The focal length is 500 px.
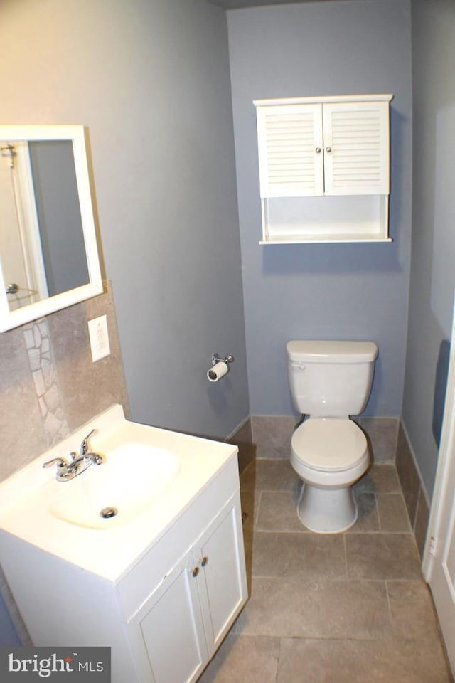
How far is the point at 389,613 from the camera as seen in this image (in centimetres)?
206

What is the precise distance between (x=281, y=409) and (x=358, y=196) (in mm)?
1282

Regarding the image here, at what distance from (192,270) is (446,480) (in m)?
1.36

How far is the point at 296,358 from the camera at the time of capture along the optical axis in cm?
265

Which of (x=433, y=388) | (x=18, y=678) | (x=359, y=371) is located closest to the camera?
(x=18, y=678)

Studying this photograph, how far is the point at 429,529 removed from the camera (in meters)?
2.07

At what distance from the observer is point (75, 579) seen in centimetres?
131

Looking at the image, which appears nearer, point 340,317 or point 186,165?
point 186,165

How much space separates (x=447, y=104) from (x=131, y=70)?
45.6 inches

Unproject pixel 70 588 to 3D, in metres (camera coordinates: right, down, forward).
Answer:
(-0.42, 0.66, 1.34)

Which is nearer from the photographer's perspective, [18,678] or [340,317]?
[18,678]

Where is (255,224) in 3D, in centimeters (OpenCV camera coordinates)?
(15, -62, 268)

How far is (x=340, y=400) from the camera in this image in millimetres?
2658

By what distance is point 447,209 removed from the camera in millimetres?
1909

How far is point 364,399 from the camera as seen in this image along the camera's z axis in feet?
8.71

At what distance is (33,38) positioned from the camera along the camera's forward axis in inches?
55.4

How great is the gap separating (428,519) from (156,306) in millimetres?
1482

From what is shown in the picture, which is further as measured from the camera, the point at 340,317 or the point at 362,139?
the point at 340,317

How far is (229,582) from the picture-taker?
1822mm

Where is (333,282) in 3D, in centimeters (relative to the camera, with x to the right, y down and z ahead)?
(57, -32, 270)

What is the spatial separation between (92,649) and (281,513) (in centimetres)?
141

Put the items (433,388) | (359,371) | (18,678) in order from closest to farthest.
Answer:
(18,678) < (433,388) < (359,371)

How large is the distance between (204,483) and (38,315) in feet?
2.29
